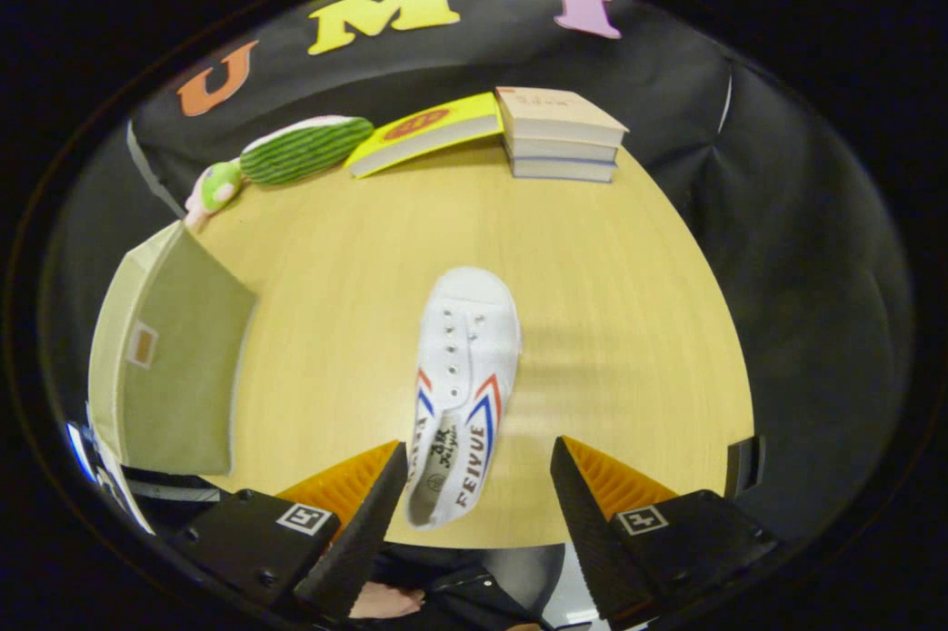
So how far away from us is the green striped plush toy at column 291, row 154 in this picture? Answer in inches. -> I'd say 13.6 in.
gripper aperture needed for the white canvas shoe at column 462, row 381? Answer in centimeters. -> 7.0 cm or so.
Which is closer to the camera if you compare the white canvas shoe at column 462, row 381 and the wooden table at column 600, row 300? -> The white canvas shoe, by the look of it.
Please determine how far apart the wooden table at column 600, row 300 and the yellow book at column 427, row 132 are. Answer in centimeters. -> Roughly 37.7 cm in a straight line.
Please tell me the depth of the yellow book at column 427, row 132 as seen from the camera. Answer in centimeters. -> It's about 33.9 cm away.
